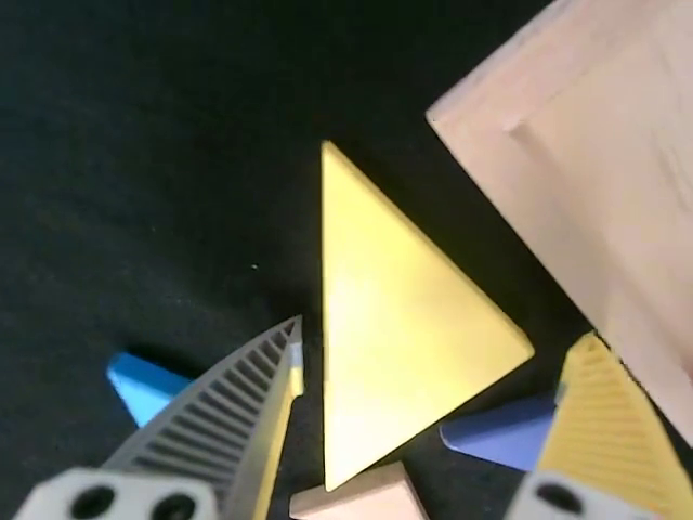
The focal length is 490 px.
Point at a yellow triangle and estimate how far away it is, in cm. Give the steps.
Pixel: (390, 314)
Edges: (323, 315), (503, 313)
Apparent span = √((503 − 323)² + (315 − 313)²) = 180 px
True span ≈ 4.0 cm
Depth = focal length × true span / apparent span = 490 × 4.0 / 180 = 10.9 cm
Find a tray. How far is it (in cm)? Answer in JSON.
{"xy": [487, 91], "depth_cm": 8.6}
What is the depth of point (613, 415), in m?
0.091
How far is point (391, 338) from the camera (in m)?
0.111
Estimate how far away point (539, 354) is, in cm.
12.3
